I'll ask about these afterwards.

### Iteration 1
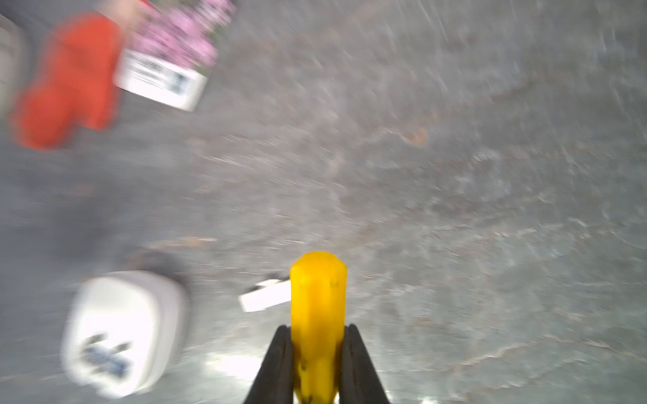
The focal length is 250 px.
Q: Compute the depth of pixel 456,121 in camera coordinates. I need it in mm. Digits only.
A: 232
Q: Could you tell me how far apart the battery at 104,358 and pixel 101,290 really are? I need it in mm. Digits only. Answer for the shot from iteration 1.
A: 57
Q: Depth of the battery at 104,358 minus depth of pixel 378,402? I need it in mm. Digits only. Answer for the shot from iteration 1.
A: 159

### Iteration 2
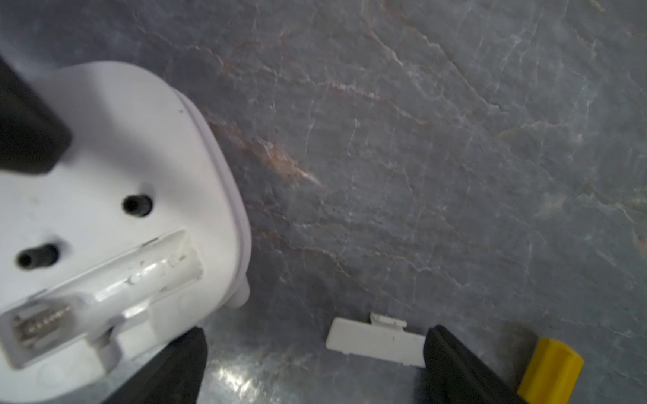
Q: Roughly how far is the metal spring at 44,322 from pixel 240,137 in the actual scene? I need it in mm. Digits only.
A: 90

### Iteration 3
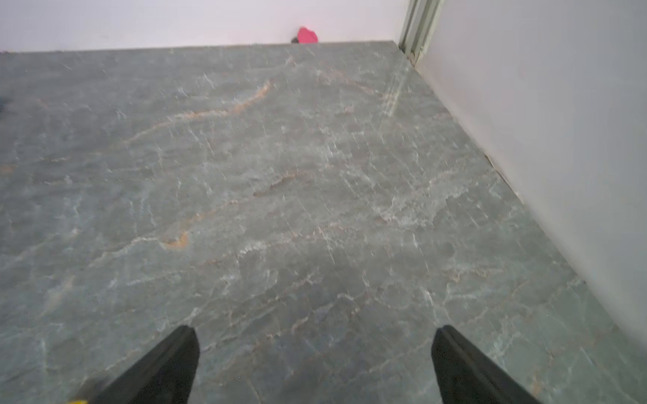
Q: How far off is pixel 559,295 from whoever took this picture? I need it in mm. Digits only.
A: 201
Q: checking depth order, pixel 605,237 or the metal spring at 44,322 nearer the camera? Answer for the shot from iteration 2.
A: metal spring at 44,322
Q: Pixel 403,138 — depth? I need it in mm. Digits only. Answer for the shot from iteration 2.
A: 139
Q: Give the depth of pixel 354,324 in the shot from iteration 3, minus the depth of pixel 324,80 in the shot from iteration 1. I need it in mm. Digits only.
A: -87
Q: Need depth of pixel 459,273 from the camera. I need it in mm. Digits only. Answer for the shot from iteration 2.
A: 144
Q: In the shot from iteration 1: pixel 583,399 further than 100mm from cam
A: yes
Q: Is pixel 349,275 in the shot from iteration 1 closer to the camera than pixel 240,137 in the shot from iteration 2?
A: no
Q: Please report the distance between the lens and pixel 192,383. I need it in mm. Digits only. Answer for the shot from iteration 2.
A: 87
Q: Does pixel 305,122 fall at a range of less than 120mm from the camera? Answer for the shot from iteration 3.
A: no
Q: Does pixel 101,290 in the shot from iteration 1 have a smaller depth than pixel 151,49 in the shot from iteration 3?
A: yes
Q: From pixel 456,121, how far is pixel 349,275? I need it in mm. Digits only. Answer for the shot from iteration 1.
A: 162
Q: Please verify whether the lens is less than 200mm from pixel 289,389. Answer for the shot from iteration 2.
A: yes
